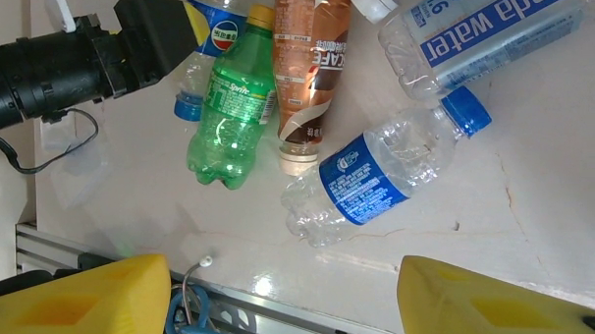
Rejecting the object shown higher in the frame, which of the yellow cap near (259, 16) or the small bottle near (397, 156) would be chosen? Answer: the small bottle
If the small bottle near (397, 156) and the green bottle near (240, 99) traded places, would the green bottle near (240, 99) end up to the left or right of the small bottle near (397, 156)? Answer: right
If the small bottle near (397, 156) were knocked directly away from the green bottle near (240, 99), would it slide toward the right or left edge of the picture? Answer: right
